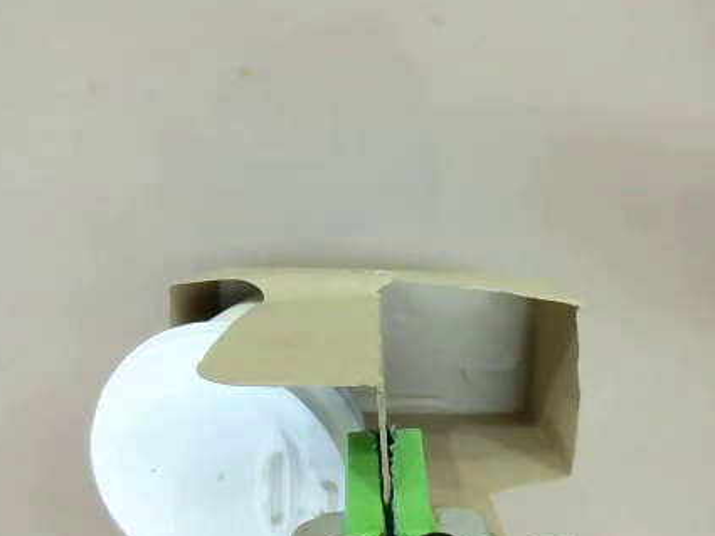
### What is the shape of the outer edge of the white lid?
The outer edge of the white lid is round.

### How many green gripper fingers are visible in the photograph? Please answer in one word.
Two

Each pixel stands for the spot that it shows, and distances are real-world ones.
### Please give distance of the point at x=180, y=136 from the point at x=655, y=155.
40.7 centimeters

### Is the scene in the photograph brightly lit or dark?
The scene is brightly lit.

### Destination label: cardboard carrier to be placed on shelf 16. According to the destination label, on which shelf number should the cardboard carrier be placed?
The cardboard carrier should be placed on shelf 16.

